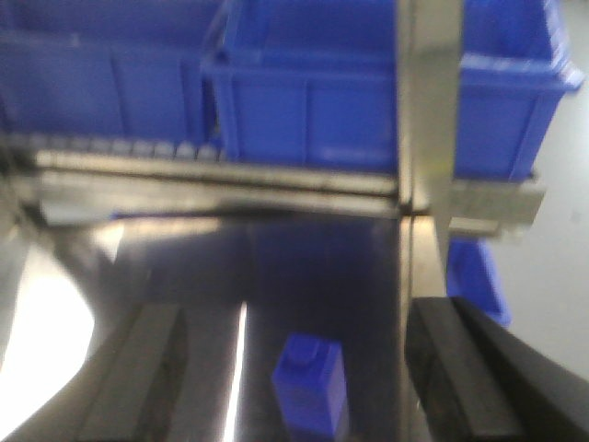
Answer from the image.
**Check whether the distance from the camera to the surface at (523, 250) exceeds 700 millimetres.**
Yes.

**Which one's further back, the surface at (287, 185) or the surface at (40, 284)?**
Farther: the surface at (287, 185)

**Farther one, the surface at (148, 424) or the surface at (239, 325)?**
the surface at (239, 325)

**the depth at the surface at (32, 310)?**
I'd estimate 525 millimetres.

